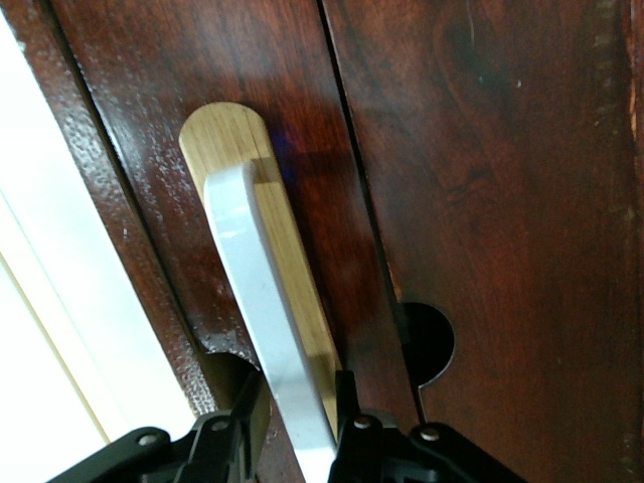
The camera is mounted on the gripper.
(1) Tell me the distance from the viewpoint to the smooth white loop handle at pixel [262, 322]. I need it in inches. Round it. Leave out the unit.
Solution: 5
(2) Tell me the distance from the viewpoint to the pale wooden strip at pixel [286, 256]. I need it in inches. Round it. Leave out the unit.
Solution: 6
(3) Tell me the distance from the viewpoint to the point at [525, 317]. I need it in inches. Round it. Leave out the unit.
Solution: 6
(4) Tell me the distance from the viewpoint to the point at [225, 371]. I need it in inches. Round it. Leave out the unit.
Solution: 7
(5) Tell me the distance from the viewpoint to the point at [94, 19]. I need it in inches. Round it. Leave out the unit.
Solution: 5
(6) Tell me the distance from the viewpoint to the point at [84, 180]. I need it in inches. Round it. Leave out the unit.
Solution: 5
